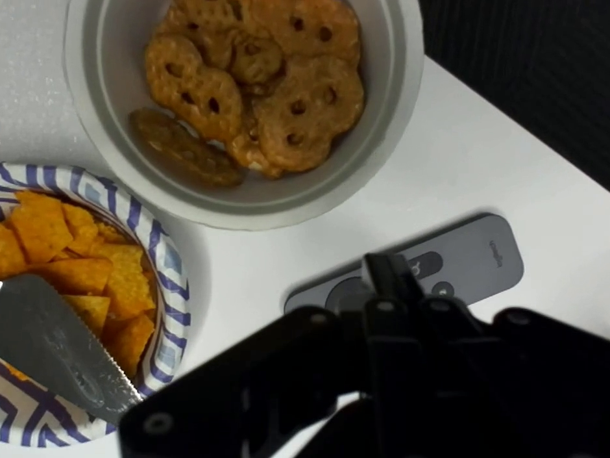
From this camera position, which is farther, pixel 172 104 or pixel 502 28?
pixel 502 28

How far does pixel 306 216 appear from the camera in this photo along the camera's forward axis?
21.6 cm

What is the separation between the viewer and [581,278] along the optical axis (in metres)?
0.29

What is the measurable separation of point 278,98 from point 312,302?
11.7 cm

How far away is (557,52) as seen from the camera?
968 mm

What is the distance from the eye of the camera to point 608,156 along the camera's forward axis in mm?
1009

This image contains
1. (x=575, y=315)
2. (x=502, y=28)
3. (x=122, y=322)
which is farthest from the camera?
(x=502, y=28)

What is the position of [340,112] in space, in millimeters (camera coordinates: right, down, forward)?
(17, -57, 234)

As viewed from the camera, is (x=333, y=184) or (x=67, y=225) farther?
(x=67, y=225)

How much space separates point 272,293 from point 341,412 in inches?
7.42

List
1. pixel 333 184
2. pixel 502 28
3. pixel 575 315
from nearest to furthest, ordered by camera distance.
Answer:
pixel 333 184 < pixel 575 315 < pixel 502 28

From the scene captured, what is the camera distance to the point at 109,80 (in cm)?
21.6

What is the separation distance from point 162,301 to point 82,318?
0.05 meters

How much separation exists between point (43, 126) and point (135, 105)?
0.06 metres

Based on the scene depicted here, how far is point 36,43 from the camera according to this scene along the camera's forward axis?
0.25 m

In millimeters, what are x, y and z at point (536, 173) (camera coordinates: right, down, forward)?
(133, -32, 277)

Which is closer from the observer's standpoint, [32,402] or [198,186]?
[198,186]

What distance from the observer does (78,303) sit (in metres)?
0.25

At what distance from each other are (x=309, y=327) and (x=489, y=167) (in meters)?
0.20

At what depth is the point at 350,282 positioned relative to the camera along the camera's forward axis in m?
0.28

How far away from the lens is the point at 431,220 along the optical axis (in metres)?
0.28

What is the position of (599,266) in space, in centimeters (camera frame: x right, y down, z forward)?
(17.5, 2.2, 28.7)

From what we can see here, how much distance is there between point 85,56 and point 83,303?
12.5 centimetres
